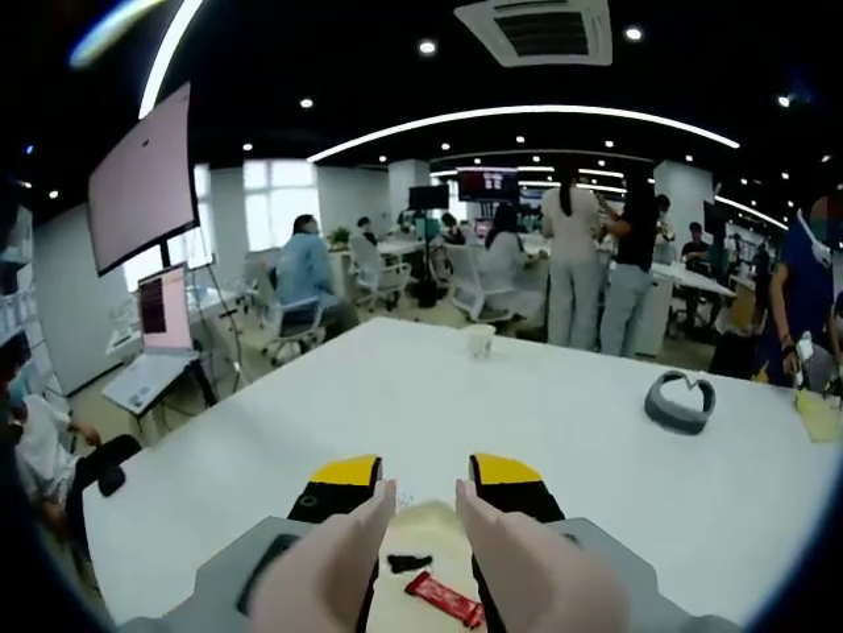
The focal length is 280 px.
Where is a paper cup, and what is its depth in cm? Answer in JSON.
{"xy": [478, 335], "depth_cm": 68.8}
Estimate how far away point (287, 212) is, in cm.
449.0
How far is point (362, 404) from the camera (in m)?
0.557
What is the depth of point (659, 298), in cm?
174.8
